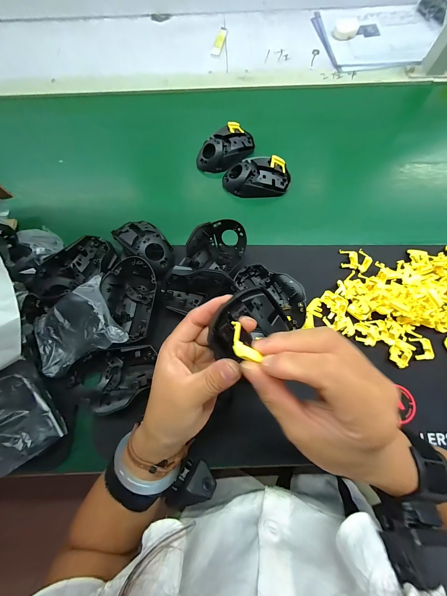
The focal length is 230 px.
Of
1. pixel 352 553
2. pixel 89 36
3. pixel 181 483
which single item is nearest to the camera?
pixel 352 553

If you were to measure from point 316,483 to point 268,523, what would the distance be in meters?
0.219

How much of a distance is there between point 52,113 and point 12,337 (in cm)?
41.7

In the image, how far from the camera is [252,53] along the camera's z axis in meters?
0.540

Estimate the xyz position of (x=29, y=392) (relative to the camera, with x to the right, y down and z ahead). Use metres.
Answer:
(-0.235, 0.114, 0.285)

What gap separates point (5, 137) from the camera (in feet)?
1.228

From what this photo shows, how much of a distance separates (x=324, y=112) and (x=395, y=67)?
0.174 meters

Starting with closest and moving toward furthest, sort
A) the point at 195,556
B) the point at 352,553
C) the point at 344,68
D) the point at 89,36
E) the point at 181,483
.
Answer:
the point at 352,553, the point at 195,556, the point at 181,483, the point at 344,68, the point at 89,36

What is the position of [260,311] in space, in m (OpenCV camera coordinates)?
(0.029, 0.010, 0.182)

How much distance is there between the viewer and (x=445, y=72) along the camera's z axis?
497 millimetres

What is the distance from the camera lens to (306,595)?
162mm

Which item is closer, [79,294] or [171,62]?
[79,294]

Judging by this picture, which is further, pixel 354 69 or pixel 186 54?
pixel 186 54

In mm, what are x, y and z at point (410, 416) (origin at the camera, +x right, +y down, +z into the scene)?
(239, 151, 297)

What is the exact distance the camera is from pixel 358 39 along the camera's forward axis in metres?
0.545

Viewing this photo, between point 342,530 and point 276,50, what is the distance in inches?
32.82

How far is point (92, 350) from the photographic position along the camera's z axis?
29.7cm

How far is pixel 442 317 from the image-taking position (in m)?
0.320

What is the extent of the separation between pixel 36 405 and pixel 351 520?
1.119 feet

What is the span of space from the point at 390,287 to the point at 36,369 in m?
0.495

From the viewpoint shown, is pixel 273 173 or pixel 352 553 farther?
pixel 273 173

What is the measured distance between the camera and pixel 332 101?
24.91 inches

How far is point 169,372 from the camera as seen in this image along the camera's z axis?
0.195 metres
